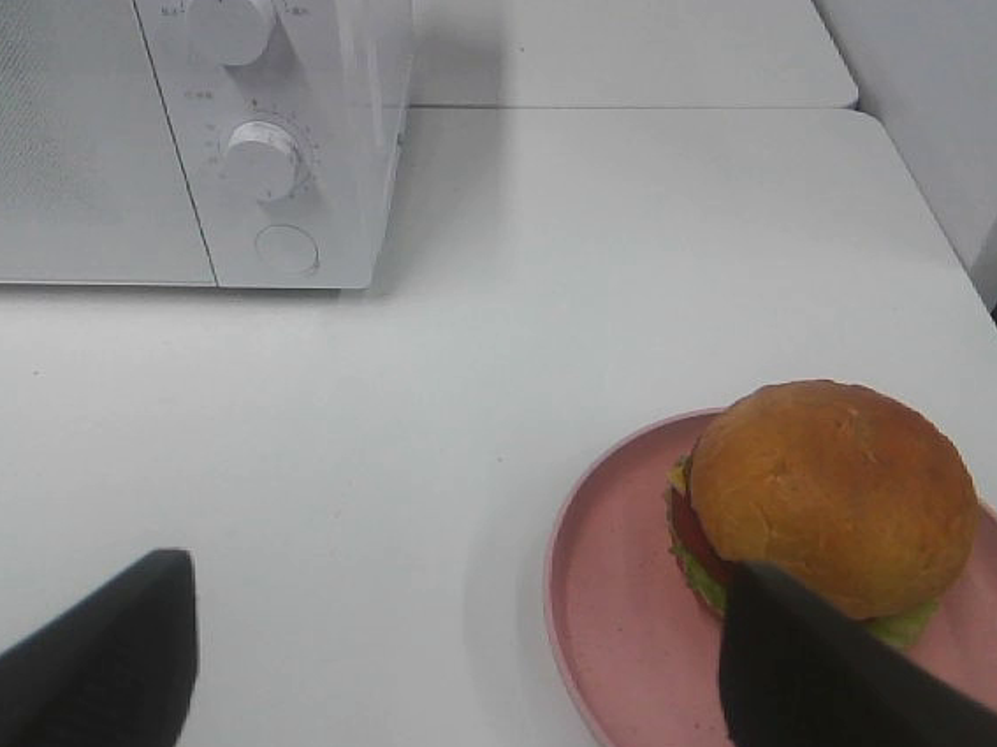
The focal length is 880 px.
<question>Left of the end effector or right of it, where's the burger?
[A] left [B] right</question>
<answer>B</answer>
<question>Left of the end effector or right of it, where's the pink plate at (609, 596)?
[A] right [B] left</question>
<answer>A</answer>
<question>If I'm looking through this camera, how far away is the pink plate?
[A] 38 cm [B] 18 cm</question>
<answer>A</answer>
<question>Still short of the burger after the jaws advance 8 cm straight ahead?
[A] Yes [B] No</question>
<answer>A</answer>
